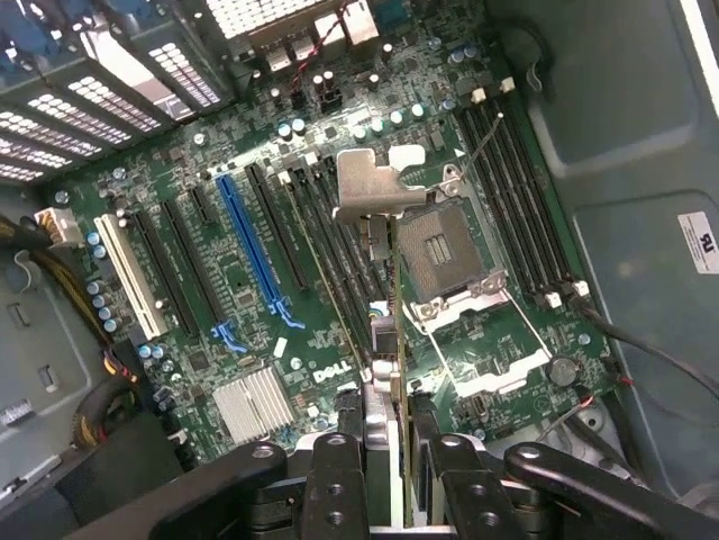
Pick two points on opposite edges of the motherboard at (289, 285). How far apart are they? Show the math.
Physical span: about 30.6 cm
Opposite edges: (135, 351), (549, 175)
Apparent span = sqrt((549 - 135)^2 + (351 - 175)^2) = 450 px
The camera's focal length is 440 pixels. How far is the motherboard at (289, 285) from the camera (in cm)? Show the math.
Depth = focal length * physical span / apparent span = 440 * 30.6 / 450 = 29.9 cm
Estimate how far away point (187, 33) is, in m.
0.199
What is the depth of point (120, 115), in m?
0.246
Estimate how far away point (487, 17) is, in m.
0.295
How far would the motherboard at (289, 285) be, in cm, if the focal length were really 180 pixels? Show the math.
Depth = focal length * physical span / apparent span = 180 * 30.6 / 450 = 12.2 cm
